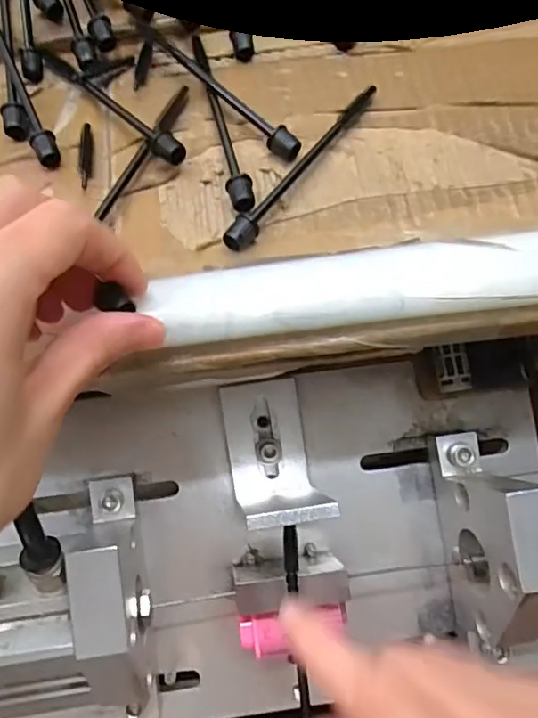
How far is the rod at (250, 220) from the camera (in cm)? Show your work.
Edge pixels: (370, 85), (231, 250)
Physical size ≈ 8.8 cm
Apparent size = √((370 − 231)² + (250 − 85)²) = 216 px
Focal length ≈ 550 px
Depth = focal length × physical size / apparent size = 550 × 8.8 / 216 = 22.4 cm
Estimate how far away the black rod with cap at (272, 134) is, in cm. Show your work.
Edge pixels: (130, 11), (293, 160)
Physical size ≈ 9.8 cm
Apparent size = √((293 − 130)² + (160 − 11)²) = 221 px
Depth = focal length × physical size / apparent size = 550 × 9.8 / 221 = 24.4 cm
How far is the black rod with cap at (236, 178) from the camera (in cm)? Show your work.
Edge pixels: (199, 35), (242, 213)
Physical size ≈ 7.9 cm
Apparent size = √((242 − 199)² + (213 − 35)²) = 183 px
Depth = focal length × physical size / apparent size = 550 × 7.9 / 183 = 23.7 cm
